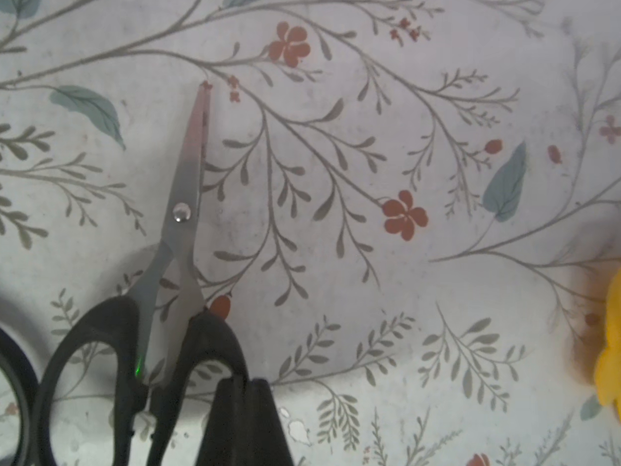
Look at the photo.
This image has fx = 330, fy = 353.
### The spot at x=32, y=284 or the spot at x=540, y=209, farther from camera?
That's the spot at x=540, y=209.

### Estimate the distance that separates the spot at x=527, y=196 and the spot at x=223, y=402. Roughly is fine.
Roughly 15 cm.

### When you look at this photo, can you tell me which of the two, the spot at x=223, y=402 or the spot at x=527, y=196, is positioned farther away from the camera that took it?
That would be the spot at x=527, y=196.

### nearer the camera? the spot at x=565, y=111 or the spot at x=134, y=84
The spot at x=134, y=84 is closer to the camera.

### Estimate how far from the lens the spot at x=482, y=384 is. Roughly is fine.
Depth: 16 cm.

### Say how far the spot at x=540, y=209 is from the spot at x=482, y=384. Roughly is fine.
The distance is about 7 cm.

### Estimate the true distance between the spot at x=565, y=111 and the spot at x=32, y=284. Roughly is fine.
22 cm or so.

